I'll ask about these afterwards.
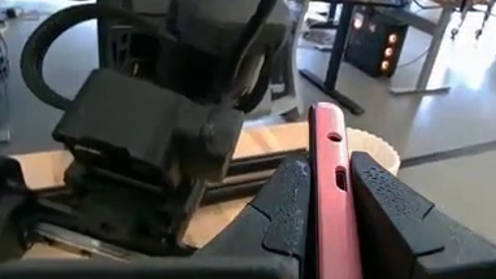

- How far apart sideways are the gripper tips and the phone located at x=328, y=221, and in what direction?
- Left 4 mm.
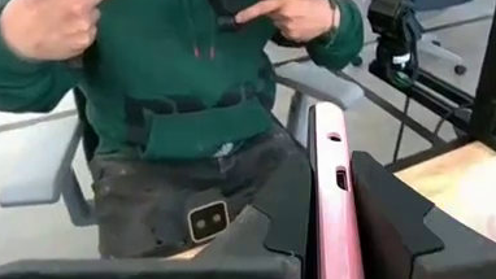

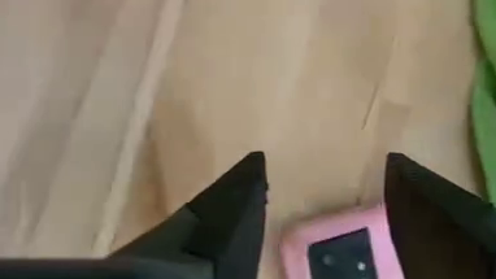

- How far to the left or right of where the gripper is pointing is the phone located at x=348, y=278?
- Right 9 mm.
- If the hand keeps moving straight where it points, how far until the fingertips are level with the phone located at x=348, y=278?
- 32 mm.
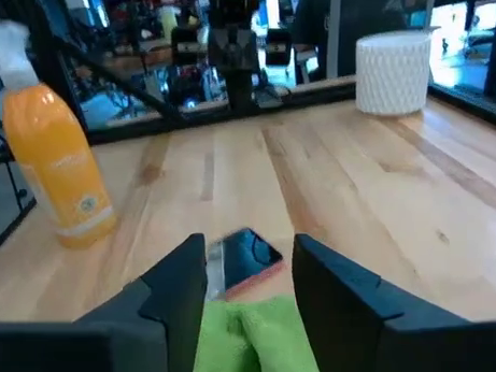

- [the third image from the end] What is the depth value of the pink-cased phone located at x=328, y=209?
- 84 mm.
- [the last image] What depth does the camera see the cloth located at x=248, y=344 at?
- 263 mm.
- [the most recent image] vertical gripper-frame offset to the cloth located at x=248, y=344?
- Down 144 mm.
